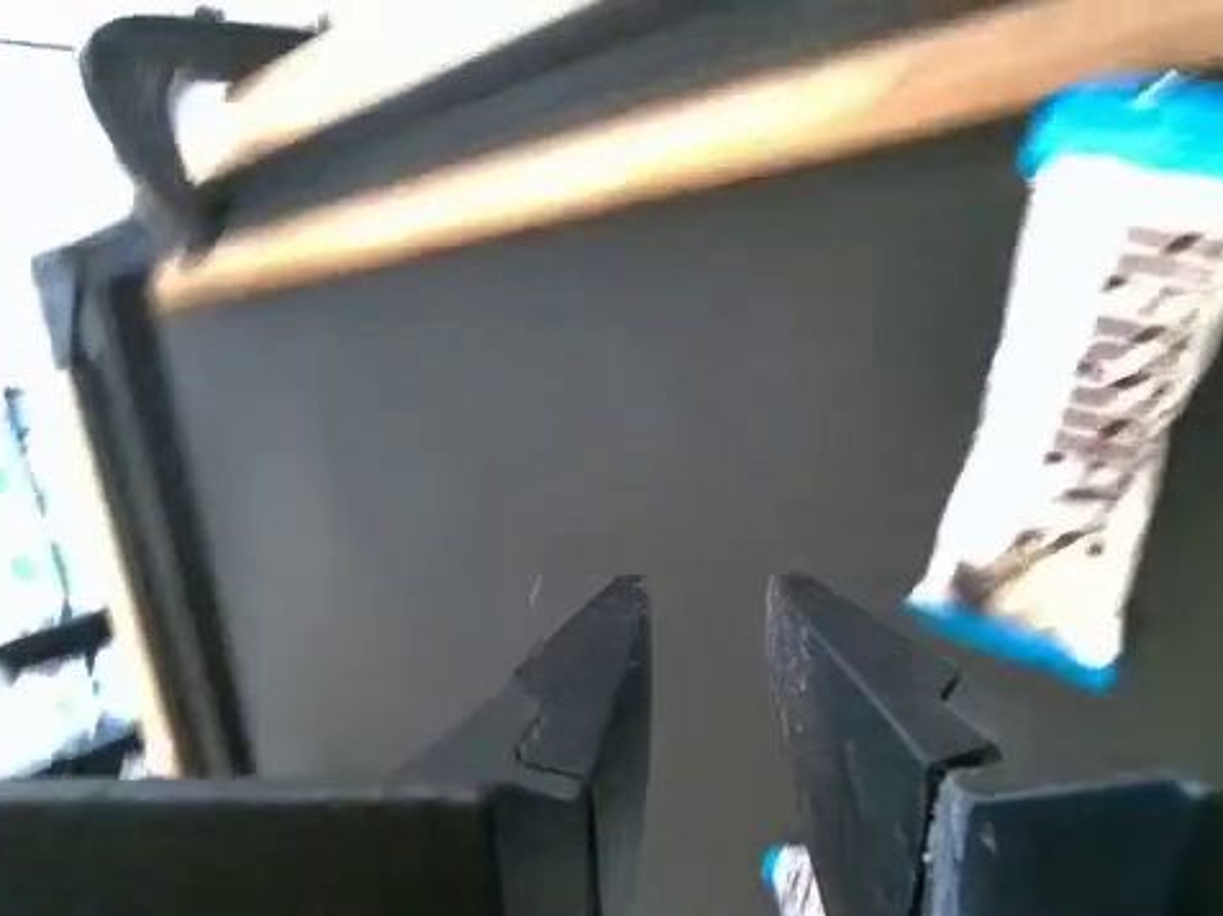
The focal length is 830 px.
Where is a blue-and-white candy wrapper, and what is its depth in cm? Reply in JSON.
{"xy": [1165, 162], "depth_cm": 11.0}
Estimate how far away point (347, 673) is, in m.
0.314
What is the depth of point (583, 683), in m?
0.072
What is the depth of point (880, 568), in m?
0.163
